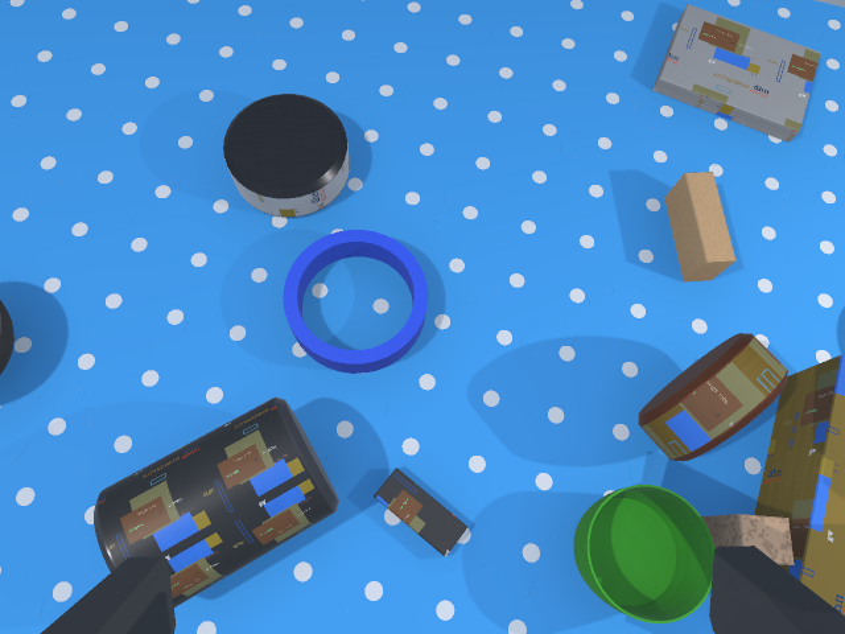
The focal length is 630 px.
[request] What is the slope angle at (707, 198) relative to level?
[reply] 0°
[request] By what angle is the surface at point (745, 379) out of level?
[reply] 1°
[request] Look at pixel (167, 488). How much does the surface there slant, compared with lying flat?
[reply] 22°
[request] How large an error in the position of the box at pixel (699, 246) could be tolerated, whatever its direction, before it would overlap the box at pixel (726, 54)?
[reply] 8 centimetres
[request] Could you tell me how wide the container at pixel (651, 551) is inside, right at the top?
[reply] 7 centimetres
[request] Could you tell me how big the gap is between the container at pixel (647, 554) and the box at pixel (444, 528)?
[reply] 6 centimetres
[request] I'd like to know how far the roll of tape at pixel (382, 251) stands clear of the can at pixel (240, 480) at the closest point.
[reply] 4 centimetres
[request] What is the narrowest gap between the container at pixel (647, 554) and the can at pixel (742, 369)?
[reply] 2 centimetres
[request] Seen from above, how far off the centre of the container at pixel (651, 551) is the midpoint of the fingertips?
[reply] 14 centimetres
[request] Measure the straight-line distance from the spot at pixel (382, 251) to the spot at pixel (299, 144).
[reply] 9 centimetres
